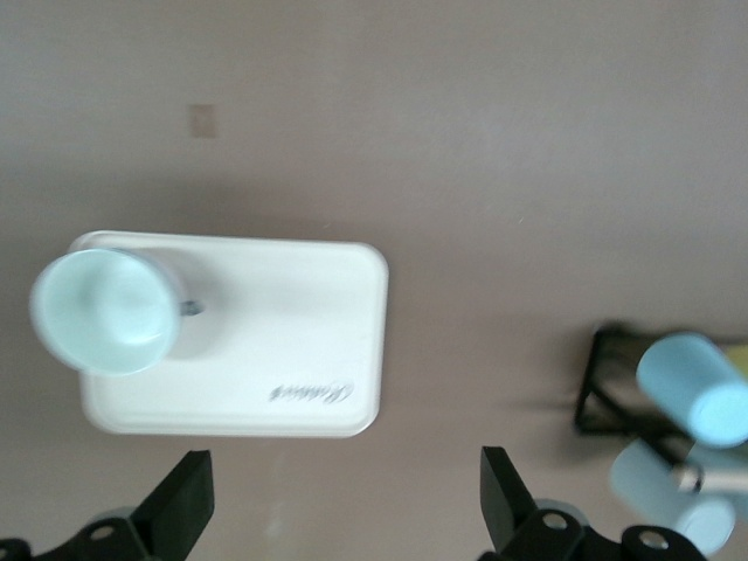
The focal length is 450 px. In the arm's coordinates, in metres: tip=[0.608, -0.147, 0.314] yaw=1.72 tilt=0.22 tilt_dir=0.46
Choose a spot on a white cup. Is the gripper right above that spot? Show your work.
White cup: at (106, 310)
Where the gripper would land: (345, 256)
Offset right in the image ≈ -0.237 m
Offset up in the image ≈ -0.040 m
Image right, in the arm's axes = (cos(yaw), sin(yaw)) = (cos(1.72), sin(1.72)) = (-0.149, 0.989)
Image up, in the arm's axes = (-sin(yaw), cos(yaw)) = (-0.989, -0.149)
Move = offset right * image right + offset up * image up = -0.237 * (-0.149, 0.989) + (-0.040) * (-0.989, -0.149) = (0.075, -0.228) m
New position = tip + move = (0.608, -0.147) + (0.075, -0.228) = (0.683, -0.375) m
Length of the move = sqrt(0.075^2 + (-0.228)^2) = 0.240 m
Lined up (within 0.02 m)? 0.240 >= 0.02, so no
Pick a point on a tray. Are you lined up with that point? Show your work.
Tray: at (293, 352)
Where the gripper would land: (345, 256)
Offset right in the image ≈ -0.060 m
Offset up in the image ≈ -0.103 m
Image right, in the arm's axes = (cos(yaw), sin(yaw)) = (cos(1.72), sin(1.72)) = (-0.149, 0.989)
Image up, in the arm's axes = (-sin(yaw), cos(yaw)) = (-0.989, -0.149)
Move = offset right * image right + offset up * image up = -0.060 * (-0.149, 0.989) + (-0.103) * (-0.989, -0.149) = (0.111, -0.044) m
New position = tip + move = (0.608, -0.147) + (0.111, -0.044) = (0.719, -0.191) m
Length of the move = sqrt(0.111^2 + (-0.044)^2) = 0.119 m
Lined up (within 0.02 m)? 0.119 >= 0.02, so no
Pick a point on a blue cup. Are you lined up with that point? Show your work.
Blue cup: at (692, 389)
Where the gripper would land: (345, 256)
Offset right in the image ≈ 0.295 m
Offset up in the image ≈ -0.100 m
Image right, in the arm's axes = (cos(yaw), sin(yaw)) = (cos(1.72), sin(1.72)) = (-0.149, 0.989)
Image up, in the arm's axes = (-sin(yaw), cos(yaw)) = (-0.989, -0.149)
Move = offset right * image right + offset up * image up = 0.295 * (-0.149, 0.989) + (-0.100) * (-0.989, -0.149) = (0.055, 0.307) m
New position = tip + move = (0.608, -0.147) + (0.055, 0.307) = (0.663, 0.160) m
Length of the move = sqrt(0.055^2 + 0.307^2) = 0.312 m
Lined up (within 0.02 m)? 0.312 >= 0.02, so no
